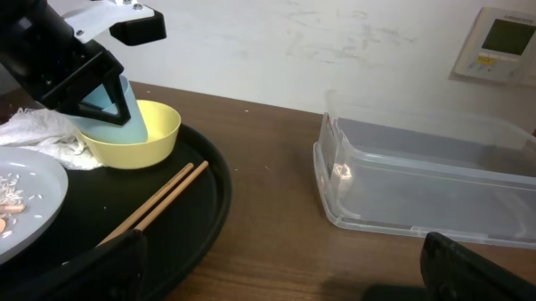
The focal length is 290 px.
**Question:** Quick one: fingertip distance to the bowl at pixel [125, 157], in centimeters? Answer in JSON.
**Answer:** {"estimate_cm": 30.4}

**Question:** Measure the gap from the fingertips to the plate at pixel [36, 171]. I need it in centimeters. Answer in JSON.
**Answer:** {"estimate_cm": 35.3}

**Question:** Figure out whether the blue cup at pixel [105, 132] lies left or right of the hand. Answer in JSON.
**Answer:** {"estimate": "left"}

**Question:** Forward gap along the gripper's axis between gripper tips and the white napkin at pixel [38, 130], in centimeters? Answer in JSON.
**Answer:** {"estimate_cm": 24.0}

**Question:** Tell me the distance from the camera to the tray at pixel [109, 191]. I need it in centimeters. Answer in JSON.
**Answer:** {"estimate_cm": 32.5}

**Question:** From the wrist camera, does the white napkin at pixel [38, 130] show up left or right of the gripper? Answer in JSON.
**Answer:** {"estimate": "left"}

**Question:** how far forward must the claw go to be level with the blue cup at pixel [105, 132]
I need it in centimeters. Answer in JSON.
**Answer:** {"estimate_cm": 22.4}

